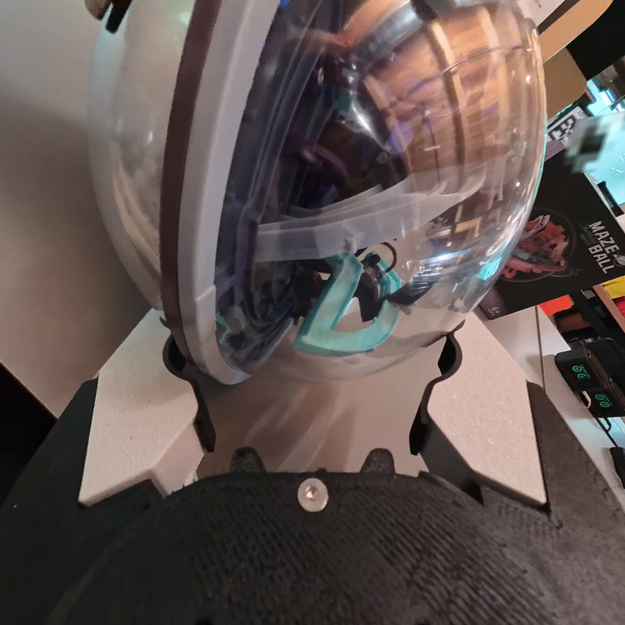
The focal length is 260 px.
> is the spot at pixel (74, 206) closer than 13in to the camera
Yes
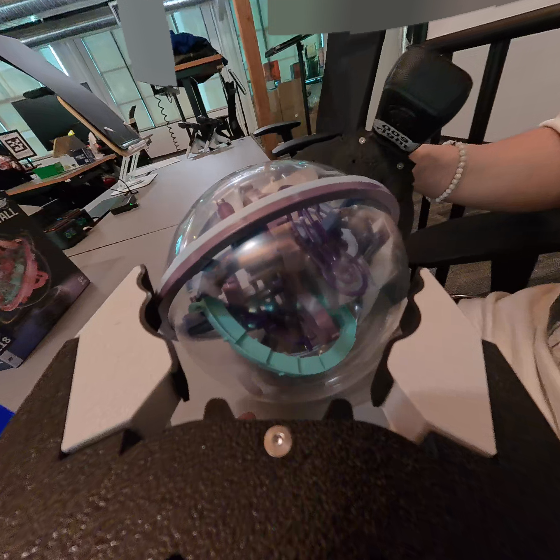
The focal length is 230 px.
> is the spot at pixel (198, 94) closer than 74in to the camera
No
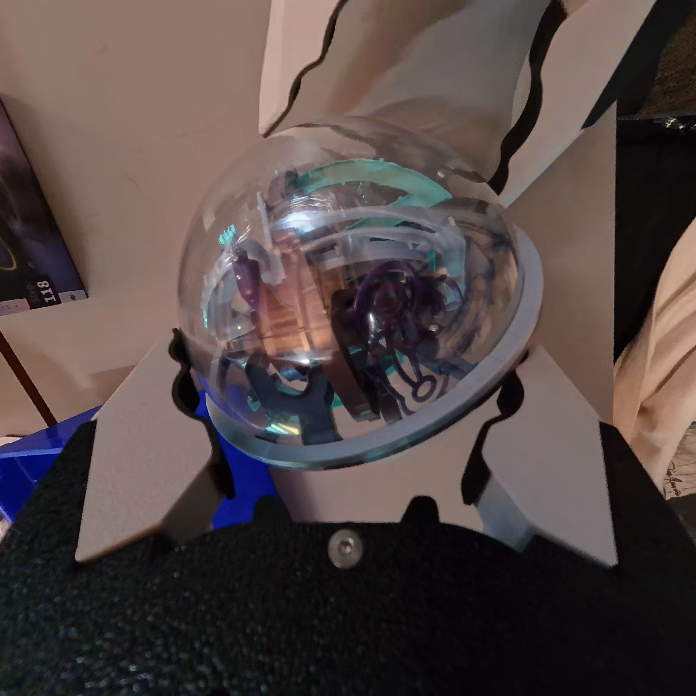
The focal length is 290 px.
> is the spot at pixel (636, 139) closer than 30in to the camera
Yes
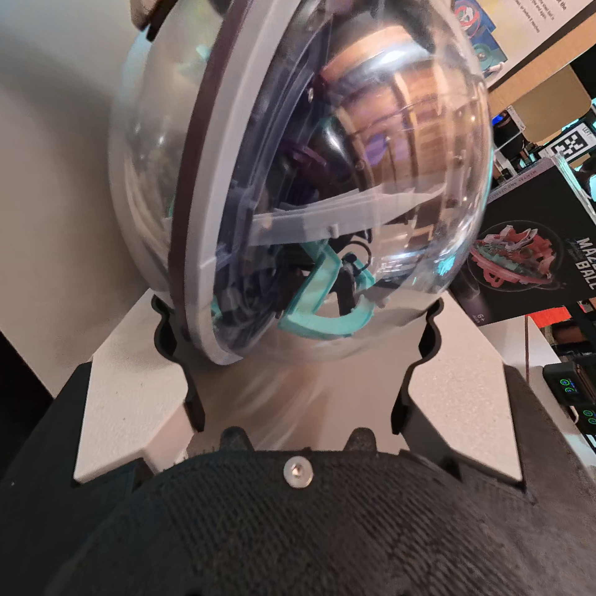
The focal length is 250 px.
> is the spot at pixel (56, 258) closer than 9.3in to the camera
Yes
